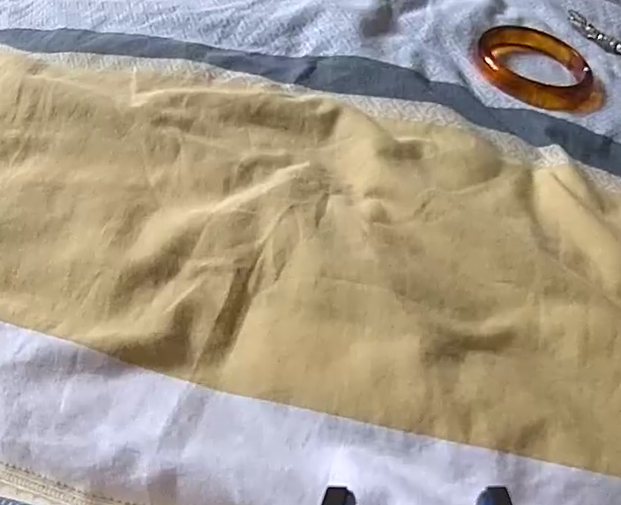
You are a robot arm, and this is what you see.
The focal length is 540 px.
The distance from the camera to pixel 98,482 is 16.8 cm.
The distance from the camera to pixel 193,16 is 32.7 cm.
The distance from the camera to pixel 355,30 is 31.3 cm.
